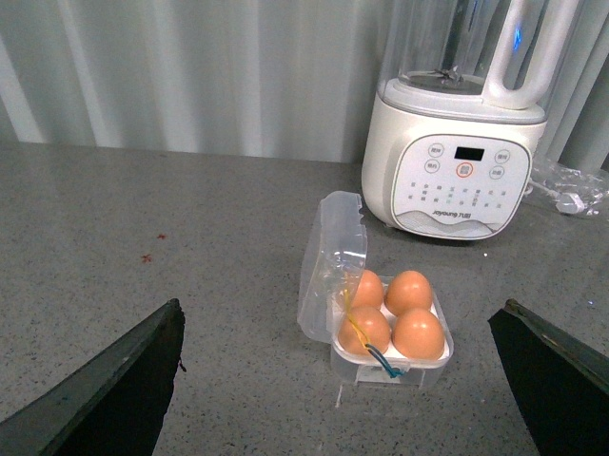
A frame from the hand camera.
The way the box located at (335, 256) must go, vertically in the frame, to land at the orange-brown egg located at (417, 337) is down.
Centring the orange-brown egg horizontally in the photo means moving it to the left.
